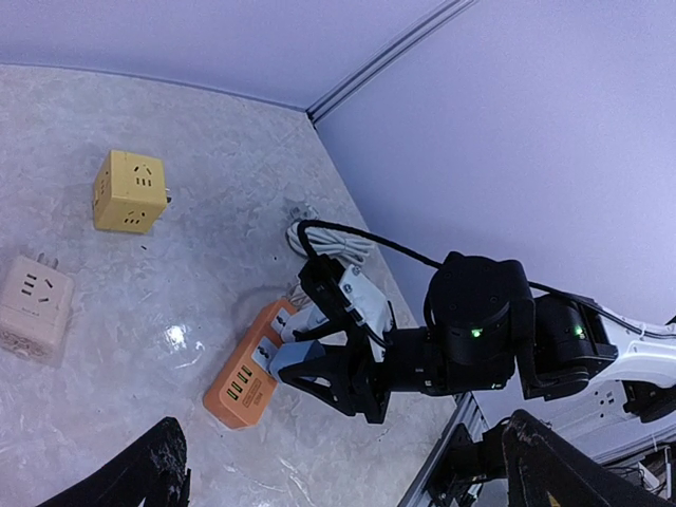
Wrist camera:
Q1. Between pixel 524,208 and pixel 226,196, which is nearer the lens?
A1. pixel 226,196

Q2. Which object has the greater depth, pixel 292,166 or pixel 213,297?
A2. pixel 292,166

Q3. Depth estimate for pixel 371,191, please. Use centimeters.
A3. 82.3

Q4. Need depth of pixel 179,442 from the camera. Use centimeters.
A4. 9.1

Q5. Let me know the depth of pixel 188,91. Use centimeters.
A5. 51.4

Q6. Between pixel 292,166 and pixel 371,191, what's the distance (centimeters)?
A6. 24.0

Q7. What's the straight distance from pixel 188,91 over to pixel 524,208 (centimeters)?
A7. 63.1

